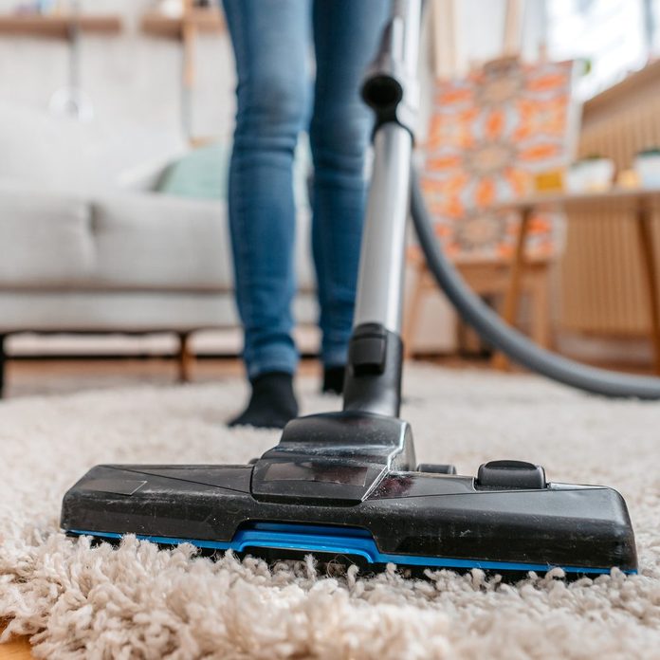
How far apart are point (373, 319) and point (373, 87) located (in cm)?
23

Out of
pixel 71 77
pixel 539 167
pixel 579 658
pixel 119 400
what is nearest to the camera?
pixel 579 658

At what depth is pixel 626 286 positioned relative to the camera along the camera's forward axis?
7.51 ft

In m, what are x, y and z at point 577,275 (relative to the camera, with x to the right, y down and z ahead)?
(0.93, -0.20, 2.55)

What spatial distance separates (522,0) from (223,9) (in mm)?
2593

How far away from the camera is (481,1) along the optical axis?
3.21 meters

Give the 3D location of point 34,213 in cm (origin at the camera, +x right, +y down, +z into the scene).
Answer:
(-59, -23, 137)

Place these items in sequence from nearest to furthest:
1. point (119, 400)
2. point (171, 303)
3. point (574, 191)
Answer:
point (119, 400) < point (171, 303) < point (574, 191)

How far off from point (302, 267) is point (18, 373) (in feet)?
3.64

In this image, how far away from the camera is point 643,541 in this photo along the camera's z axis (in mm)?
390

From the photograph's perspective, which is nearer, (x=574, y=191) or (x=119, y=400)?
(x=119, y=400)

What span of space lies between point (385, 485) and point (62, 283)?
3.93 ft

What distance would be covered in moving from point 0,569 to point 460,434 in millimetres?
560

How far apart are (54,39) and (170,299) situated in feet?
8.04

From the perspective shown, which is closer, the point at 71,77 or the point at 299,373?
the point at 299,373

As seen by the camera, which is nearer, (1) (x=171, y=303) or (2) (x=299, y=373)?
(1) (x=171, y=303)

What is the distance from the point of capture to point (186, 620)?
0.29 metres

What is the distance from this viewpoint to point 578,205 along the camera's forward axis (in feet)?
5.98

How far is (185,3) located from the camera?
3287 millimetres

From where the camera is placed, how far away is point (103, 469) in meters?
0.39

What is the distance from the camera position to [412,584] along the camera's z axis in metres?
0.33

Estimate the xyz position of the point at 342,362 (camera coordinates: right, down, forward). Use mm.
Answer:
(21, 54, 1121)

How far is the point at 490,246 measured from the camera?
2.25 m
